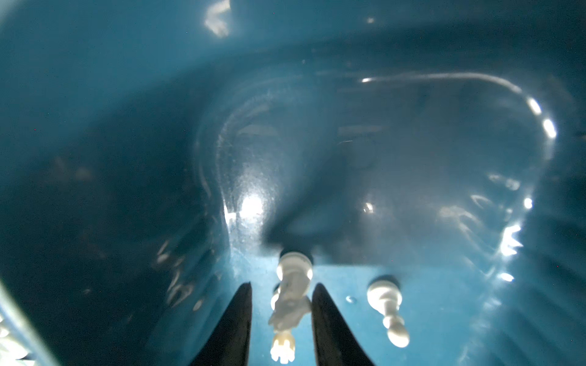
Q1. Is the white pawn at (383, 294) less than 0.04 m away from the gripper tips or not?
A1. No

